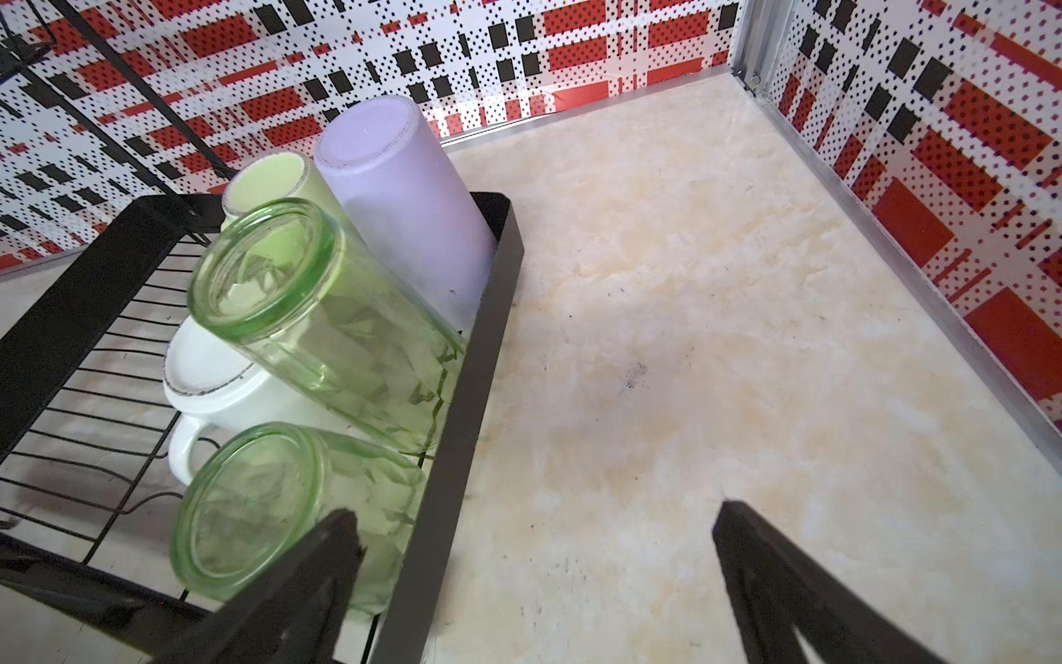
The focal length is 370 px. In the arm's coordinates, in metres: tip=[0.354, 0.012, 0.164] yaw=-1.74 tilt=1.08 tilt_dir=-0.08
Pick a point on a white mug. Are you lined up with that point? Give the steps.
White mug: at (219, 388)
Spot straight below the gripper: (582, 575)
Error right in the image ≈ -0.182 m
Error up in the image ≈ 0.074 m
Image right, in the arm's axes = (cos(yaw), sin(yaw)) = (cos(-1.74), sin(-1.74)) = (-0.168, -0.986)
Image up, in the arm's axes = (-sin(yaw), cos(yaw)) = (0.986, -0.168)
Move = error right × image right + error up × image up = -0.182 × (-0.168, -0.986) + 0.074 × (0.986, -0.168) = (0.104, 0.167) m
Target = tip + move = (0.354, 0.012) + (0.104, 0.167) = (0.458, 0.179) m
Distance to move = √(0.104² + 0.167²) = 0.197 m
Lined up (within 0.02 m)? 0.197 ≥ 0.02, so no
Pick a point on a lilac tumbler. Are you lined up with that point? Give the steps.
Lilac tumbler: at (381, 160)
Spot straight below the gripper: (582, 575)
Error right in the image ≈ -0.078 m
Error up in the image ≈ 0.157 m
Image right, in the arm's axes = (cos(yaw), sin(yaw)) = (cos(-1.74), sin(-1.74)) = (-0.168, -0.986)
Image up, in the arm's axes = (-sin(yaw), cos(yaw)) = (0.986, -0.168)
Move = error right × image right + error up × image up = -0.078 × (-0.168, -0.986) + 0.157 × (0.986, -0.168) = (0.168, 0.051) m
Target = tip + move = (0.354, 0.012) + (0.168, 0.051) = (0.522, 0.063) m
Distance to move = √(0.168² + 0.051²) = 0.176 m
Lined up (within 0.02 m)? 0.176 ≥ 0.02, so no
